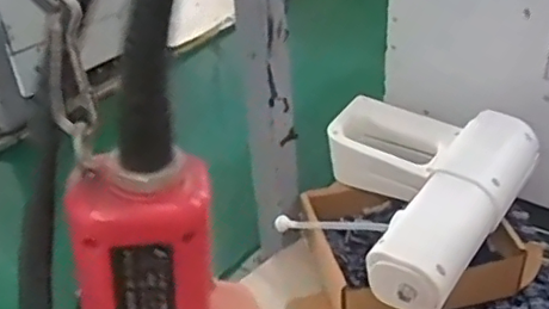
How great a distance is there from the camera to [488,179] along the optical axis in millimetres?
549

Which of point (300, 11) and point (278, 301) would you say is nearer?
point (278, 301)

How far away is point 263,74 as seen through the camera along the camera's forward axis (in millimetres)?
566

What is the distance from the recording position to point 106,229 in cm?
19.0

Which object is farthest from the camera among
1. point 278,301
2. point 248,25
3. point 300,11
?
point 300,11

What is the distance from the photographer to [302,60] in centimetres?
138.3

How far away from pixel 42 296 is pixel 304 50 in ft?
3.975

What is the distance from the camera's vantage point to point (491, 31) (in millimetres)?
642

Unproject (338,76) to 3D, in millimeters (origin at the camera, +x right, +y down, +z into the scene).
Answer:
(131, -159, 1390)

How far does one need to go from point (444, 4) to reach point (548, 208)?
0.785ft

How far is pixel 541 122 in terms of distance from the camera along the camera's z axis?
66.2 centimetres

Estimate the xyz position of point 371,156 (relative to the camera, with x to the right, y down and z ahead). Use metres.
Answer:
(0.089, 0.002, 0.618)

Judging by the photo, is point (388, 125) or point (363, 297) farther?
point (388, 125)

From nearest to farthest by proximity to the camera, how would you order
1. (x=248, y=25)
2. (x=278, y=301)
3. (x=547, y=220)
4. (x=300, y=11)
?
(x=248, y=25)
(x=278, y=301)
(x=547, y=220)
(x=300, y=11)

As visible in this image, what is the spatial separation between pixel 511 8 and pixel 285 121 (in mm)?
236

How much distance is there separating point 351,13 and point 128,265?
4.034 ft

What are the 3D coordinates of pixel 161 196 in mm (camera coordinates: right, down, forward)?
(-31, 12, 191)

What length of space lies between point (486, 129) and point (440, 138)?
42 mm

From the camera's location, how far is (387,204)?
0.658m

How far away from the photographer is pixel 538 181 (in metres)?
0.689

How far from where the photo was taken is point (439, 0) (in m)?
0.648

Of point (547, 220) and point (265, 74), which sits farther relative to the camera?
point (547, 220)

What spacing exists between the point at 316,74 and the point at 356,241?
800 millimetres
